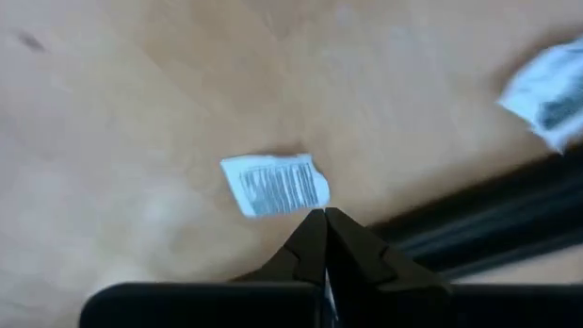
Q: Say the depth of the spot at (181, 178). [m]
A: I'd say 0.177 meters.
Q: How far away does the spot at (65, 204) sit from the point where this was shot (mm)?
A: Approximately 193 millimeters.
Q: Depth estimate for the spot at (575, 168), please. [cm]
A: The depth is 15.9 centimeters.
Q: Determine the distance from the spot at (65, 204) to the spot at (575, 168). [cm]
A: Just about 29.8 centimeters.
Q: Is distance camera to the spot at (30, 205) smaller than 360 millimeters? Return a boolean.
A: true
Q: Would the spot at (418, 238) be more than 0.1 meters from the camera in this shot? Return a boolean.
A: true
